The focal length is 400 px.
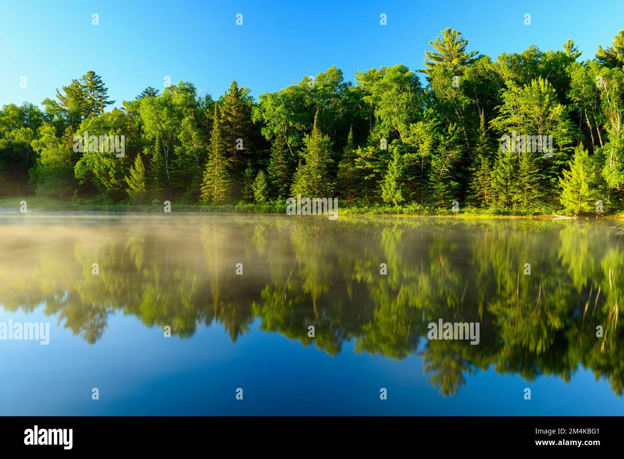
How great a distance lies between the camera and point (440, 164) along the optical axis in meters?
43.4

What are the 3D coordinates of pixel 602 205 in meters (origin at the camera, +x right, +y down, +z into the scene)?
(25.96, -2.12, 35.50)

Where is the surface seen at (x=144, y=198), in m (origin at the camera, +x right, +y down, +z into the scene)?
(-20.66, -3.82, 49.09)

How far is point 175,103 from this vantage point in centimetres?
5406

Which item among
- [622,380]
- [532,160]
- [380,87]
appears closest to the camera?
[622,380]

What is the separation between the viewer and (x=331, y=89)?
52.8 metres

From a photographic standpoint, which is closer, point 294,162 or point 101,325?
point 101,325

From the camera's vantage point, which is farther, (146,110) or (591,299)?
(146,110)

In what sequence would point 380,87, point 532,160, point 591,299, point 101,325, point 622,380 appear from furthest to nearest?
1. point 380,87
2. point 532,160
3. point 591,299
4. point 101,325
5. point 622,380

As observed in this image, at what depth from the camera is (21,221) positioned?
3088cm

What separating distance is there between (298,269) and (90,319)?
19.5ft

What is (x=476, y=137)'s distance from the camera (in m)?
46.4

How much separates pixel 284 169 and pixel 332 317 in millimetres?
42449

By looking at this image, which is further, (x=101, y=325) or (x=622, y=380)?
(x=101, y=325)

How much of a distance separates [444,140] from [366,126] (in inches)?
573

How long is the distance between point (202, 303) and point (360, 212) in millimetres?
35271

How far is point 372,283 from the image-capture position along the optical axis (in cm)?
1016

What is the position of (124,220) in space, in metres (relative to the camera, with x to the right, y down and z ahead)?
(-15.40, -0.73, 32.66)

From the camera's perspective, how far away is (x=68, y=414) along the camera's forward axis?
14.1ft

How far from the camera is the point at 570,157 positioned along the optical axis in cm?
4203

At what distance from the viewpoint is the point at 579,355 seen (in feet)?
18.9

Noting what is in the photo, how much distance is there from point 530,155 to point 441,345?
40.6m

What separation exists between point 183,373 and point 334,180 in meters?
41.5
